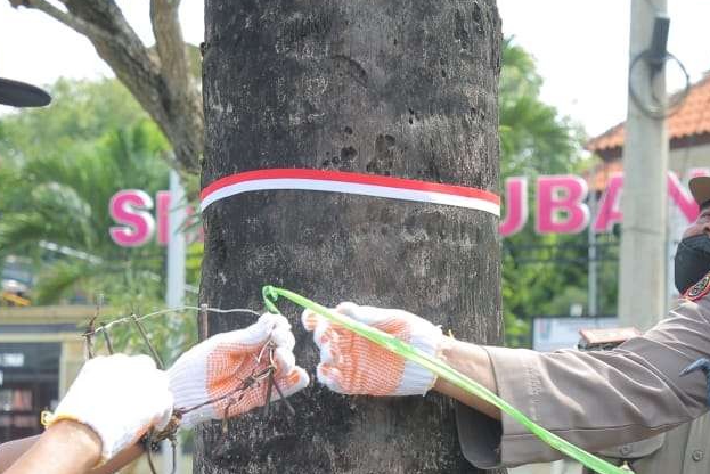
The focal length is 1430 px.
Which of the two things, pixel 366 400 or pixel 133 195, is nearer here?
pixel 366 400

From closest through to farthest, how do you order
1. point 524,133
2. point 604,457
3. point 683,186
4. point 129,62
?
point 604,457 < point 129,62 < point 683,186 < point 524,133

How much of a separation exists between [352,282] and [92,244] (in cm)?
2216

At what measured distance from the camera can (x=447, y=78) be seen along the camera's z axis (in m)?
2.41

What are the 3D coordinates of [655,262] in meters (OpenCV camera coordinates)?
(1.51, 0.13, 7.11)

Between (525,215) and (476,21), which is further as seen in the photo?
(525,215)

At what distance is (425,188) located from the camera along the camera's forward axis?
93.3 inches

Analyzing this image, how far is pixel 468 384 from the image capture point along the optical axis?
7.63 ft

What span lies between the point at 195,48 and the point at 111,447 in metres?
6.62

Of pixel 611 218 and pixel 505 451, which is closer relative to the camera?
pixel 505 451

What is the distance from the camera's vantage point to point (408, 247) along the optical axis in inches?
93.3

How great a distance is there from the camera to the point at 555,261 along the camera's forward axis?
61.5ft

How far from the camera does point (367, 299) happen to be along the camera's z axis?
2.34 metres

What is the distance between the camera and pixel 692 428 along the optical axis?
3772 millimetres

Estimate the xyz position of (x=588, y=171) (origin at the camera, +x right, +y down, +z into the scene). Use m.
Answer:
(4.13, -1.15, 25.25)

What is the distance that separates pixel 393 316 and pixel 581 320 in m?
16.0

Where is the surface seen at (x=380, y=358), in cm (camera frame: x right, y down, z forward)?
(4, 19, 227)

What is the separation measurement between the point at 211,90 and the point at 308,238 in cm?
35

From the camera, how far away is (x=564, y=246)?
64.9 ft

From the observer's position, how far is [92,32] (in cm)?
773

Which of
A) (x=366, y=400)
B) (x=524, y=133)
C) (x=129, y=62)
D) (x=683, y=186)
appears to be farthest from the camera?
(x=524, y=133)

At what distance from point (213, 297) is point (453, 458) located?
506 millimetres

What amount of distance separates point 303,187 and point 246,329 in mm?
249
